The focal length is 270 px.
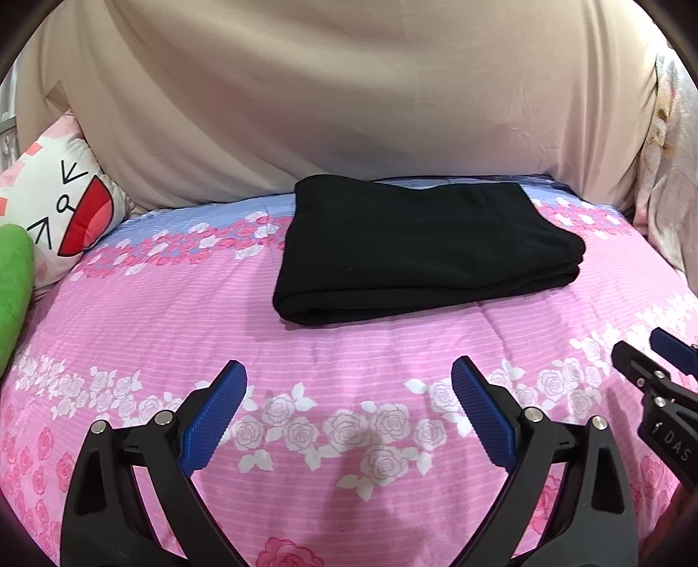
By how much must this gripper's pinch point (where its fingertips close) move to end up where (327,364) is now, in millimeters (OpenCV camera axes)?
(-13, 19, 46)

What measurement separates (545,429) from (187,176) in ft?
1.865

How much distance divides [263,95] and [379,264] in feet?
0.984

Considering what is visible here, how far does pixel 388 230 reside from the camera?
0.235 m

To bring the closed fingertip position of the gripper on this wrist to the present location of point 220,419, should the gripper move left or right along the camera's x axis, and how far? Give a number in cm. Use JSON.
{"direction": "left", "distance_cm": 4.7}

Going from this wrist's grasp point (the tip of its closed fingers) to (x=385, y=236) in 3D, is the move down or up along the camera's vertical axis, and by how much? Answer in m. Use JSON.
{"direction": "up", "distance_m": 0.077}

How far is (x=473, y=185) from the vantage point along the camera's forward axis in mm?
300

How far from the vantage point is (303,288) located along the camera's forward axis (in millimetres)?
189

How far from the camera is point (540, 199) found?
0.392m

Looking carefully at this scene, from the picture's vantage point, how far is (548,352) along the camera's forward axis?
0.526 feet

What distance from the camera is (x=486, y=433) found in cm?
7.4

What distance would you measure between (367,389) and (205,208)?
0.476 meters

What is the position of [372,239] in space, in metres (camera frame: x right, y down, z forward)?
(0.021, -0.038, 0.225)

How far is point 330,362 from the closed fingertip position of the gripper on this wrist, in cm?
5.2

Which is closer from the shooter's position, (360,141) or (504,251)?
(504,251)

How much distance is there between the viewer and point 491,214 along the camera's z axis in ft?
0.816

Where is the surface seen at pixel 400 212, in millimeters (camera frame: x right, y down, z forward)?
(53, -73, 260)

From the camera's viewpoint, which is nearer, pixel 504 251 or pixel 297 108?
pixel 504 251

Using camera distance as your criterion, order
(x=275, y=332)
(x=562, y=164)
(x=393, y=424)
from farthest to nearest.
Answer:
(x=562, y=164), (x=275, y=332), (x=393, y=424)

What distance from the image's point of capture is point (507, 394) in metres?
0.077

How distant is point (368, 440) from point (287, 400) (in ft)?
0.186

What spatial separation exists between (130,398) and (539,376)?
12.26 inches

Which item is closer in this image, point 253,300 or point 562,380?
point 562,380

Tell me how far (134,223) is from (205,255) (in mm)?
348

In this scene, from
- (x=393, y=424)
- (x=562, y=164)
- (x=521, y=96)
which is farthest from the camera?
(x=562, y=164)

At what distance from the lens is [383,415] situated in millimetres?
143

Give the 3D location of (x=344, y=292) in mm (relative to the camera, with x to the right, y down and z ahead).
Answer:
(-2, 5, 193)
